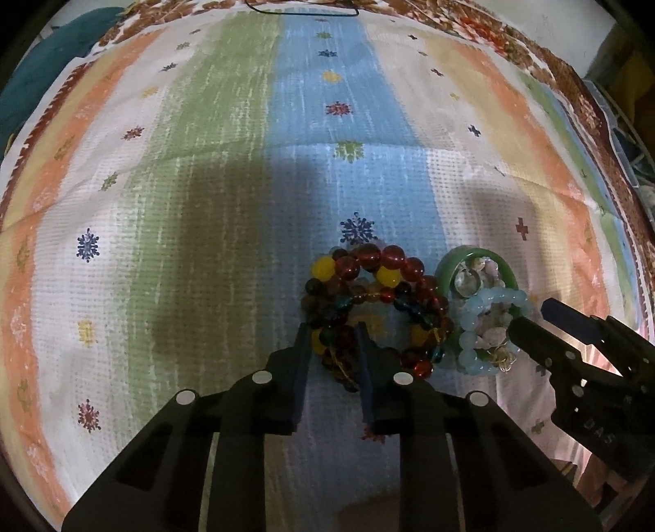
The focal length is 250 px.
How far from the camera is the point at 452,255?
152 millimetres

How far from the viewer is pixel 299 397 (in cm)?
7.5

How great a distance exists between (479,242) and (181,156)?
0.225 meters

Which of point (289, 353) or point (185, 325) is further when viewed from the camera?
point (185, 325)

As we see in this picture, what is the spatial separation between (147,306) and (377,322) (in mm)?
134

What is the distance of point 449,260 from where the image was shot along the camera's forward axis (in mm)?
150

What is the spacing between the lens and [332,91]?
0.606 feet

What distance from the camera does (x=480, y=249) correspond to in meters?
0.153

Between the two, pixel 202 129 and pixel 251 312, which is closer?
pixel 251 312

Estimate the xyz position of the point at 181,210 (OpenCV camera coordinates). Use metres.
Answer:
(-0.095, -0.038, 0.135)

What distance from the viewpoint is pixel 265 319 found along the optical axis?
127 millimetres

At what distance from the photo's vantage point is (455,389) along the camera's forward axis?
0.430 feet

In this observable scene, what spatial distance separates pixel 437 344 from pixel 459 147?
6.66 inches

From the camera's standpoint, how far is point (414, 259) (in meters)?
0.136

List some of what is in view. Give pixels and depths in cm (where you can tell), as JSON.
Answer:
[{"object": "pale blue bead bracelet", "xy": [475, 323]}, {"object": "striped cloth", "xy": [204, 204], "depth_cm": 13.9}, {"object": "green bangle", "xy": [506, 271]}]

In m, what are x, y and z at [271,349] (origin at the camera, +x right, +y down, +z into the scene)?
(-0.031, 0.041, 0.123)

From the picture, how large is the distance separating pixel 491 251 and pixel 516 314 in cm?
5.0

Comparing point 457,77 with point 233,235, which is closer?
point 233,235
